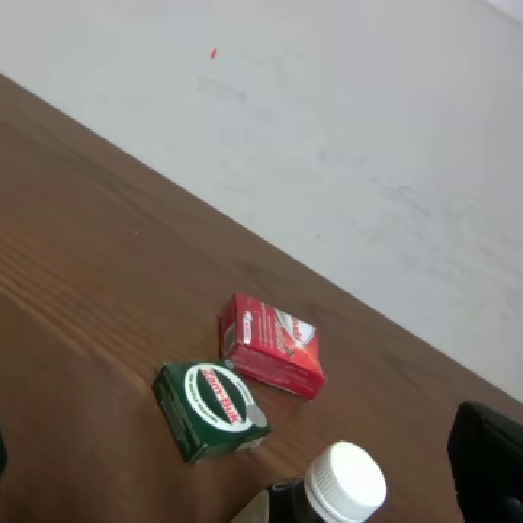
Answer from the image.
To put the green box near (220, 426) where the white cap near (346, 484) is, should it go right or left in the photo? Format: JSON -> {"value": "right"}
If the fingertips moved straight toward the red box near (268, 340) and could travel 20 cm, would they reach it? Format: JSON -> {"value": false}
In camera depth, does carrying the red box near (268, 340) to the white cap near (346, 484) take it farther from the lens or closer to the lens? Format: JSON -> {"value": "closer"}
Which way, up or down in the image, would the green box near (220, 426) have to slide to end up at the red box near (268, 340)? Format: JSON -> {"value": "up"}
To get to the white cap near (346, 484), which way along the depth axis does the green box near (220, 426) move, closer to the camera or farther from it? Format: JSON -> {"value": "closer"}
can you tell me if the white cap near (346, 484) is down or up from the red box near (268, 340) in the picture? Format: JSON -> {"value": "down"}
